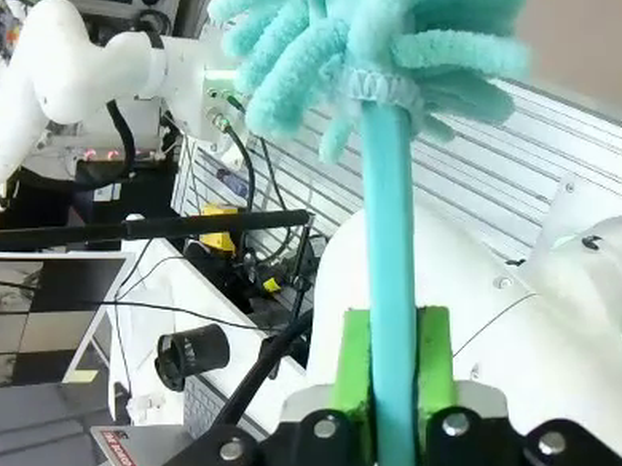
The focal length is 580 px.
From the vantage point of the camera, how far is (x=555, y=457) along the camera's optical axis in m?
0.086

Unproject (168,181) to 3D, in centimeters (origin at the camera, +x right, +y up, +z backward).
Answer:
(-62.5, 22.1, -246.4)

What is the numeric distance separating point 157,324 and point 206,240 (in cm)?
22.9

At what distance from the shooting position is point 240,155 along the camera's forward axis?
1.067m

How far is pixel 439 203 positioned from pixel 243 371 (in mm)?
444

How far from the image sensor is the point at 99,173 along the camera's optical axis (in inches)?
88.43

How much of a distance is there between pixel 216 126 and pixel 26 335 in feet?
1.901

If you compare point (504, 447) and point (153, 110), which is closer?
point (504, 447)

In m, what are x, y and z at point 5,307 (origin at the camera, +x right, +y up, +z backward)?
(-0.561, -0.138, -0.952)

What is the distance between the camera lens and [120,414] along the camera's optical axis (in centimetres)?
140.0

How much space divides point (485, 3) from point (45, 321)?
1132 millimetres

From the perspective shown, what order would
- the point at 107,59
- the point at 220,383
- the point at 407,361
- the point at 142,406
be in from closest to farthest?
the point at 407,361
the point at 107,59
the point at 220,383
the point at 142,406

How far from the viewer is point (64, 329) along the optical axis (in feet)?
3.691

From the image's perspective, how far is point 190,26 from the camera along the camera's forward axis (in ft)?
8.108

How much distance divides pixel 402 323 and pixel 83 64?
826 mm

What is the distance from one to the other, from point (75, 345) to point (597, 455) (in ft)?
4.244

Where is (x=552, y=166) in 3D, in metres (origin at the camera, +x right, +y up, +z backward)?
(0.290, 0.079, -0.650)

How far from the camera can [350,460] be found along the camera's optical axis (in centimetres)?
9.7

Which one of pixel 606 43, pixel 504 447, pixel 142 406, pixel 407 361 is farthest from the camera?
pixel 142 406

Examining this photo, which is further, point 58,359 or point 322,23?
point 58,359

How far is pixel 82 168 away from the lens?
2.303 meters

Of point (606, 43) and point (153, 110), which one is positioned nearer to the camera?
point (606, 43)

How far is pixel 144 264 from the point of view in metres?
1.157
